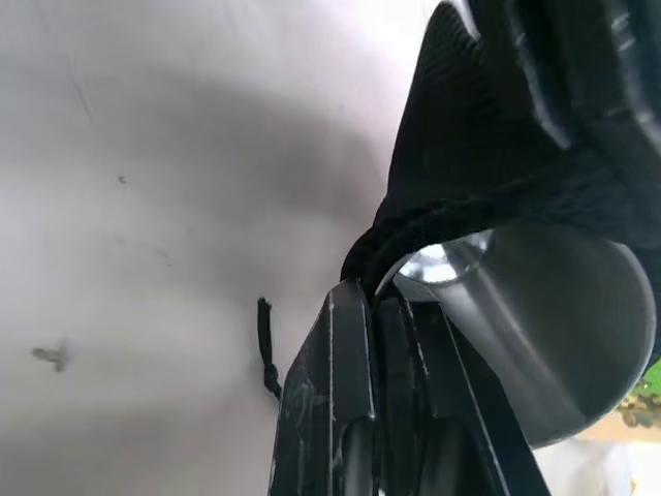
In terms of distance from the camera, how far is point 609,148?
0.178 ft

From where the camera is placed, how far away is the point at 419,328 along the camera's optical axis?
70mm

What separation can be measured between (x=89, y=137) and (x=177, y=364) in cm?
6.5

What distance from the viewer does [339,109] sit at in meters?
0.182

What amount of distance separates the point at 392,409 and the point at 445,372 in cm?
1.0

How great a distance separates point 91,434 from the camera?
9.4 centimetres

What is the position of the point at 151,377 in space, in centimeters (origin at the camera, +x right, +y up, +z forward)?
(-4.6, -3.4, 10.5)

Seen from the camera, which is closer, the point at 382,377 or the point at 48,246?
the point at 382,377

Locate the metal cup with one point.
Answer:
(537, 311)

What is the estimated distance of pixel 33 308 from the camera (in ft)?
0.300

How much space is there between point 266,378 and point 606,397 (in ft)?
0.298

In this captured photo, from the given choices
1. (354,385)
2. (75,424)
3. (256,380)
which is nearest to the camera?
(354,385)

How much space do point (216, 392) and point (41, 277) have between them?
5.4 cm

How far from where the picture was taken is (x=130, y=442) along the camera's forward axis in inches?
3.87

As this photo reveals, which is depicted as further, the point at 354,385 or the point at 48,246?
the point at 48,246

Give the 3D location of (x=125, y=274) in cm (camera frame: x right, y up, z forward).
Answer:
(-5.3, -0.7, 10.7)

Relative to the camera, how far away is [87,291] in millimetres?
100

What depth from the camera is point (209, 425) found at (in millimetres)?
112
